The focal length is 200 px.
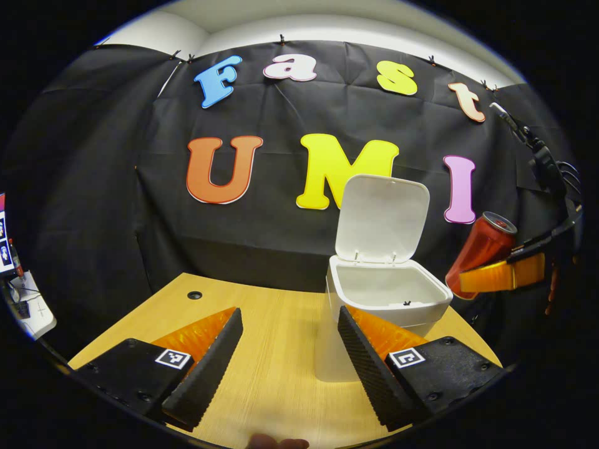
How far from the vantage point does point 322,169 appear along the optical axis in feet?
2.030

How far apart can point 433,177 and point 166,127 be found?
1.070 metres

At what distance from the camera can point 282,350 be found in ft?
1.209

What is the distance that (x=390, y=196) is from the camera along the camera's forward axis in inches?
13.38

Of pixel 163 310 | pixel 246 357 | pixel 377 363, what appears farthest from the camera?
pixel 163 310

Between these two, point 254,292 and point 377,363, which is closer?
point 377,363

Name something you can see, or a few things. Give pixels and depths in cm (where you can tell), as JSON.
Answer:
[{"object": "red can", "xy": [480, 253]}, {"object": "desktop", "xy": [246, 312], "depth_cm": 49.1}, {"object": "bin", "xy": [390, 299], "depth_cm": 40.1}]

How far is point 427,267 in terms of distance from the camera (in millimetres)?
635

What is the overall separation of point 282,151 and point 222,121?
286mm

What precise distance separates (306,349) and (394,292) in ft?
0.831

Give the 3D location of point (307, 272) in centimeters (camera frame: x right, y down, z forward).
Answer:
(2.9, 18.5, 66.2)

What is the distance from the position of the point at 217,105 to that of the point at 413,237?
32.72 inches

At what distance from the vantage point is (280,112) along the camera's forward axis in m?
0.608

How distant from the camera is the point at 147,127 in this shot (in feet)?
1.839

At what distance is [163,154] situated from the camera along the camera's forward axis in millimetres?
604

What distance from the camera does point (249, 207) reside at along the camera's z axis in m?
0.640

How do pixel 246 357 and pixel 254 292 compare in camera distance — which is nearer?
pixel 246 357

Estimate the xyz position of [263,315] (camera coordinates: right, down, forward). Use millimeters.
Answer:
(-98, 285, 494)
